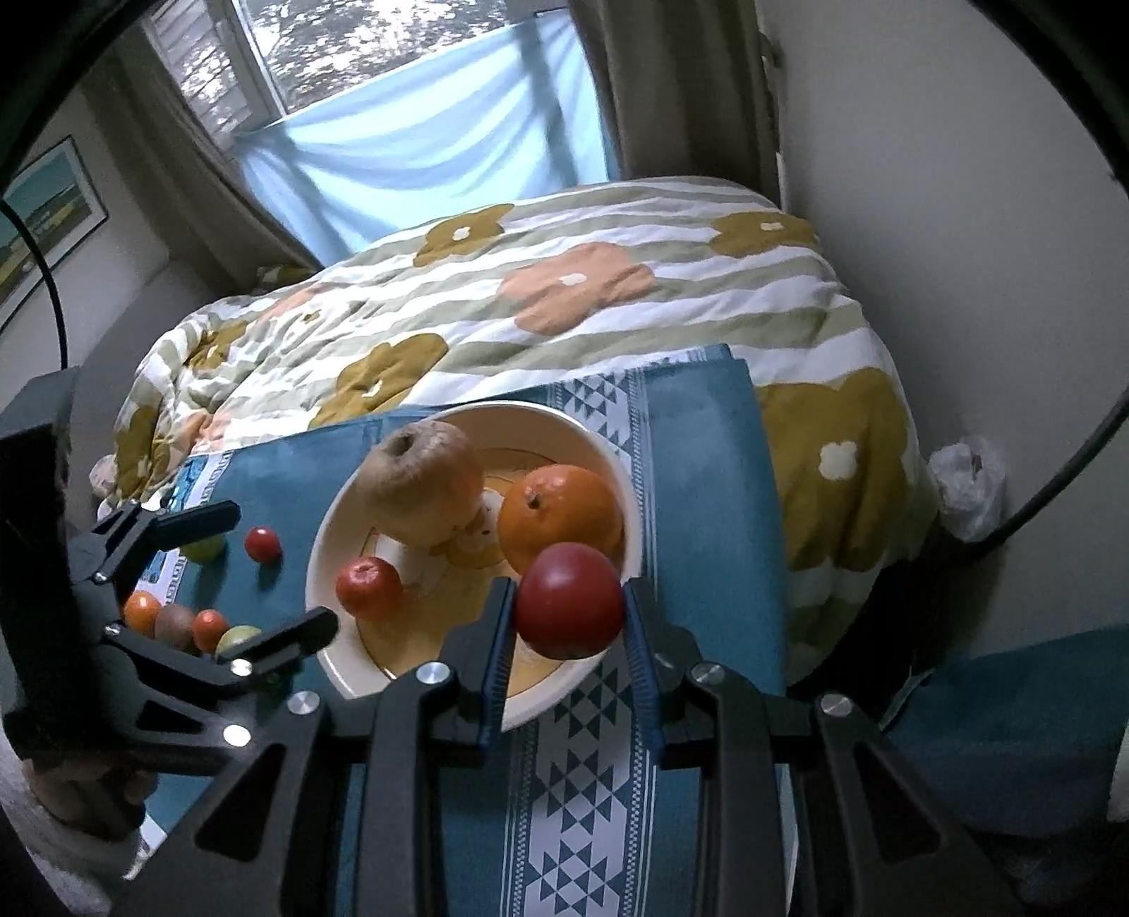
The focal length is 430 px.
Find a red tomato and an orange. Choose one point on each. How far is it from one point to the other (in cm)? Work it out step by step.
Red tomato: pixel (570, 597), depth ≈ 10.3 cm
Orange: pixel (554, 504), depth ≈ 19.2 cm
Difference in the image plane ≈ 1.9 cm
Depth difference = 19.2 - 10.3 = 8.9 cm
Straight-line distance = √(difference in the image plane² + depth difference²) = √(1.9² + 8.9²) = 9.1 cm
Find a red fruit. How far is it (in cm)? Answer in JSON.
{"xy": [264, 549], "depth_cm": 27.7}
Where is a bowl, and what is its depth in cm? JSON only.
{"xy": [515, 437], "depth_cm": 27.5}
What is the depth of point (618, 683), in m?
0.193
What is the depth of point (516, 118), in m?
1.019
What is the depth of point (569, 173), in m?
1.188
